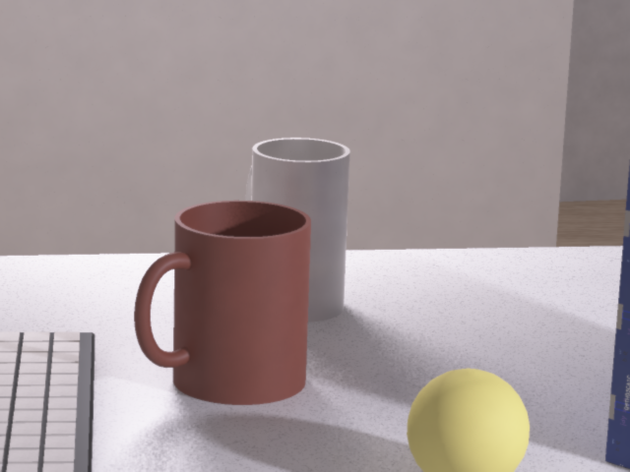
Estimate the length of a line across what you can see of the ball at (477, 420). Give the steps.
Physical size ≈ 6.4 cm
Endpoints: (408, 420), (528, 420)
Size in the image = 528 − 408 = 120 px
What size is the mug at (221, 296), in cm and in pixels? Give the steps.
Physical size ≈ 13.0 cm
Endpoints: (218, 402), (225, 200)
Size in the image = √((225 − 218)² + (402 − 200)²) = 202 px
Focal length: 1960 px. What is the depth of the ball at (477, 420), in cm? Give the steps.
Depth = focal length × physical size / size in the image = 1960 × 6.4 / 120 = 104.5 cm
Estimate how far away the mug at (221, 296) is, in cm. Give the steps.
Depth = focal length × physical size / size in the image = 1960 × 13.0 / 202 = 126.1 cm
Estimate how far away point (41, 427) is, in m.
1.103
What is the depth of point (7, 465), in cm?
104.3
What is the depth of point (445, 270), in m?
1.451
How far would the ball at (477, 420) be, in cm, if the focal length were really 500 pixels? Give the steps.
Depth = focal length × physical size / size in the image = 500 × 6.4 / 120 = 26.7 cm
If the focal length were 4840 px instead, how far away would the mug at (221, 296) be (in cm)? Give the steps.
Depth = focal length × physical size / size in the image = 4840 × 13.0 / 202 = 311.5 cm
